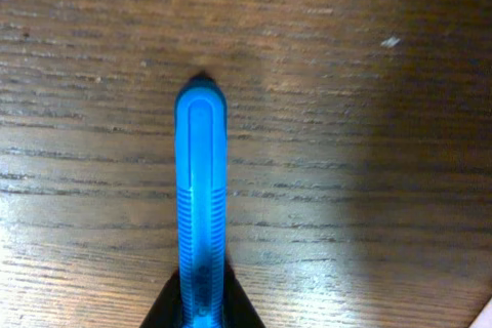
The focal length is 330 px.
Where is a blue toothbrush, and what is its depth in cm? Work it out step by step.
Pixel: (201, 112)
Edge pixels: (177, 218), (224, 218)
Span in pixels = 224 − 177 = 47 px
Actual span ≈ 1.0 cm
Depth = focal length × actual span / span in pixels = 330 × 1.0 / 47 = 7.0 cm
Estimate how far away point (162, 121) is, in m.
0.074
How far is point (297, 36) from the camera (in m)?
0.066
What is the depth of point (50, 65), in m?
0.068
